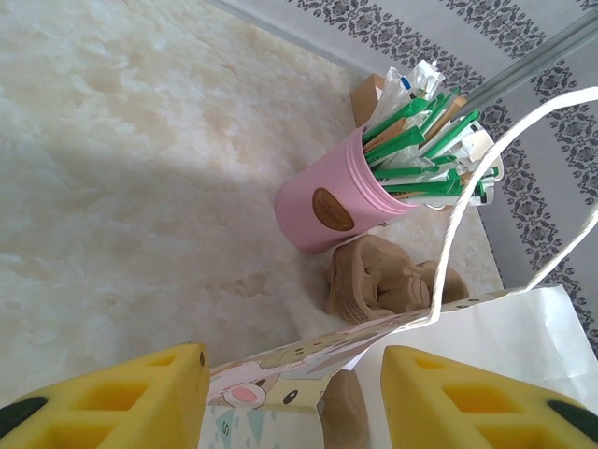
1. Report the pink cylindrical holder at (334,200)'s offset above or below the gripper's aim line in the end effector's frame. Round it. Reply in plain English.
It's 7 centimetres down.
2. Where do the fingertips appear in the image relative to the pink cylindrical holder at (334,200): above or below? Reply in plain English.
The fingertips appear below the pink cylindrical holder at (334,200) in the image.
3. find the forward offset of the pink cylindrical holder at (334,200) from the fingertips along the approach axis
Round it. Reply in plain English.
About 29 centimetres.
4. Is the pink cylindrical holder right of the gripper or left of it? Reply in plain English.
For the pink cylindrical holder, it's right.
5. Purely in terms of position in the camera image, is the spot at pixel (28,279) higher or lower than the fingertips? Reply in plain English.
The spot at pixel (28,279) is higher in the camera image.
